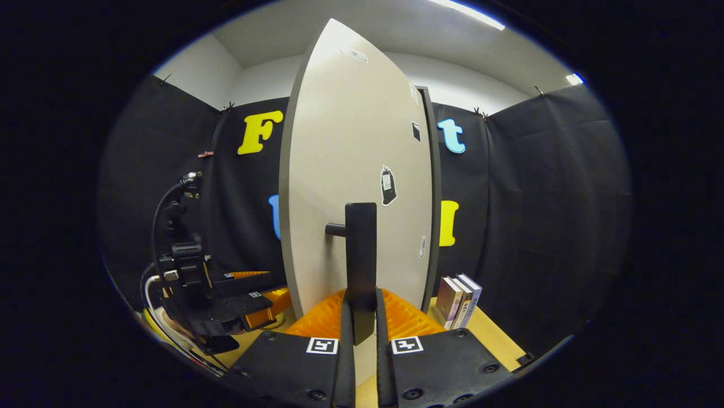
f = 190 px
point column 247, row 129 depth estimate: 82.1 cm
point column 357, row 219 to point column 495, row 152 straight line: 126.7 cm
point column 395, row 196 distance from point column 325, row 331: 19.3 cm
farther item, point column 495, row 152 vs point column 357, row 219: point column 495, row 152
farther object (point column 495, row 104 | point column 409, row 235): point column 495, row 104
